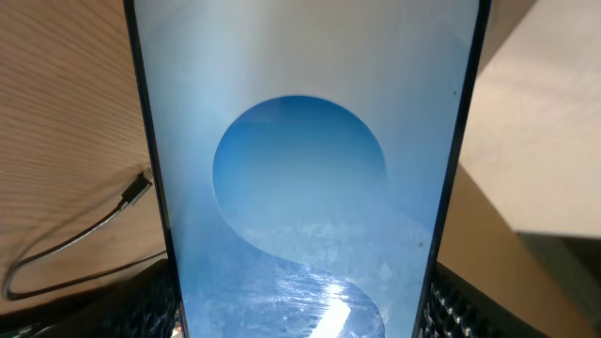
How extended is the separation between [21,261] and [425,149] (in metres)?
0.337

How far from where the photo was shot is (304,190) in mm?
77

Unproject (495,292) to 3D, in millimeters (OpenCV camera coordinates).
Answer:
(528, 338, 830)

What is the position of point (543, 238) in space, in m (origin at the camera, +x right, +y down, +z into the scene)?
(0.663, 0.191, 0.832)

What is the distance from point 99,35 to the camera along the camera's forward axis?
122 millimetres

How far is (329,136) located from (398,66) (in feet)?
0.070

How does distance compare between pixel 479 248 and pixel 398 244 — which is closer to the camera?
pixel 398 244

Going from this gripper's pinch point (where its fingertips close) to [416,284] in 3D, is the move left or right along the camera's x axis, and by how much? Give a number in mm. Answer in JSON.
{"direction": "right", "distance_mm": 33}

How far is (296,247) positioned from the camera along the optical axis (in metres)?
0.083

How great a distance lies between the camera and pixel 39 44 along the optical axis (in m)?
0.113

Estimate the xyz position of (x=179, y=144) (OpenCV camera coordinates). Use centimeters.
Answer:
(-3.0, -0.6, 7.5)

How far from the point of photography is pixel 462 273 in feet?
2.813

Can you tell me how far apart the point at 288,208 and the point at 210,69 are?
3.8 cm

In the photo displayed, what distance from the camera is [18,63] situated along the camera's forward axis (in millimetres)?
115

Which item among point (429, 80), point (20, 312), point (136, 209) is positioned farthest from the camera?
point (20, 312)

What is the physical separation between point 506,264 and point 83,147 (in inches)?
39.29

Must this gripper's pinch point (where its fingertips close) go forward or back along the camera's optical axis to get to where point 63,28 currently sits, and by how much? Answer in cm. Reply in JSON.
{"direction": "forward", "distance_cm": 1.7}

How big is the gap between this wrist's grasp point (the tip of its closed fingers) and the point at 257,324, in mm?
20

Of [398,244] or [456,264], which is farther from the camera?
[456,264]

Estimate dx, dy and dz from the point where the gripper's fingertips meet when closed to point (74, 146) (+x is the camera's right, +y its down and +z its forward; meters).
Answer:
(-0.128, -0.046, 0.075)

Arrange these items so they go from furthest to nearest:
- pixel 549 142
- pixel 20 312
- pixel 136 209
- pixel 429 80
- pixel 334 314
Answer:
pixel 549 142 → pixel 20 312 → pixel 136 209 → pixel 334 314 → pixel 429 80

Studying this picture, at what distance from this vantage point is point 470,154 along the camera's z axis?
0.826 metres

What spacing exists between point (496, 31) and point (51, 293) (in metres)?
0.657

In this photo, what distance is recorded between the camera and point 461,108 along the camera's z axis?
0.224 feet

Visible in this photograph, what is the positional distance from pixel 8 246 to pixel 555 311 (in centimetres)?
109.5

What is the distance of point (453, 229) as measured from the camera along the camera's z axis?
886 mm

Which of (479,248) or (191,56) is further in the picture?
(479,248)
